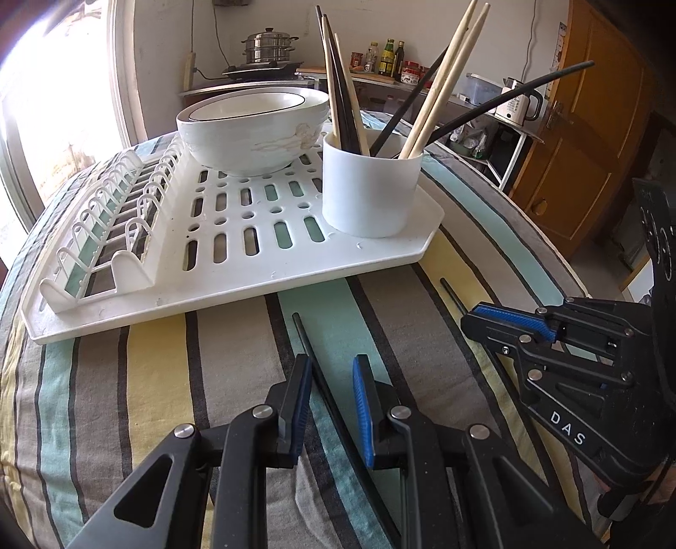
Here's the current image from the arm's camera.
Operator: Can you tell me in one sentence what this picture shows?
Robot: Black grippers reach over a table with a striped cloth, where a white rack holds bowls and a cup of chopsticks, and two dark sticks lie on the cloth.
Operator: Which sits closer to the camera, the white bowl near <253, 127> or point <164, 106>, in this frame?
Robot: the white bowl near <253, 127>
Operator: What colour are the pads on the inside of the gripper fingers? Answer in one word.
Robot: Blue
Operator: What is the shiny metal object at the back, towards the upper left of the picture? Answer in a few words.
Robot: A metal pot with a lid
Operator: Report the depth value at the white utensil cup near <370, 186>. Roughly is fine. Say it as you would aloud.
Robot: fourteen centimetres
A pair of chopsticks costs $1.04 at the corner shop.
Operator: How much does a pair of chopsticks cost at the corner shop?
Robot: A pair of chopsticks costs $1.04 there.
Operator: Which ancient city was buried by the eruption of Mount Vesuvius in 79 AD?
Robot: The Roman city of Pompeii was buried by that eruption.
